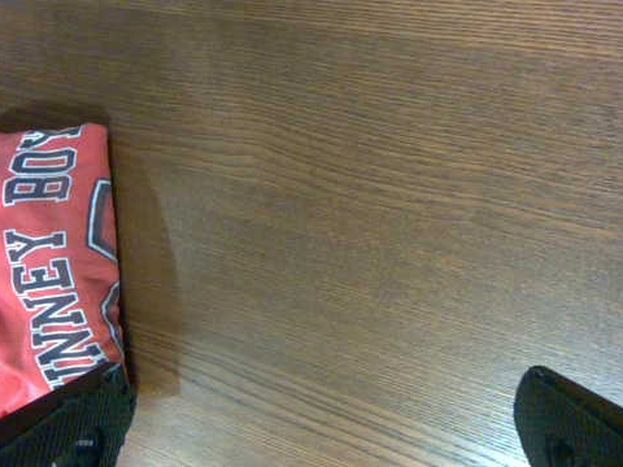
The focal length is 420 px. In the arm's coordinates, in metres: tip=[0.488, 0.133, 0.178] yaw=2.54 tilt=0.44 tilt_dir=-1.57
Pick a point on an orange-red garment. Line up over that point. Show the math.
Orange-red garment: at (17, 271)
Spot straight below the gripper: (398, 267)
Offset right in the image ≈ -0.257 m
Offset up in the image ≈ -0.007 m
Image right, in the arm's axes = (cos(yaw), sin(yaw)) = (cos(2.54), sin(2.54)) = (-0.824, 0.566)
Image up, in the arm's axes = (-sin(yaw), cos(yaw)) = (-0.566, -0.824)
Move = offset right × image right + offset up × image up = -0.257 × (-0.824, 0.566) + (-0.007) × (-0.566, -0.824) = (0.216, -0.140) m
Target = tip + move = (0.488, 0.133) + (0.216, -0.140) = (0.704, -0.007) m
Length of the move = √(0.216² + (-0.140)²) = 0.257 m
Lined up already (within 0.02 m)? 0.257 ≥ 0.02, so no
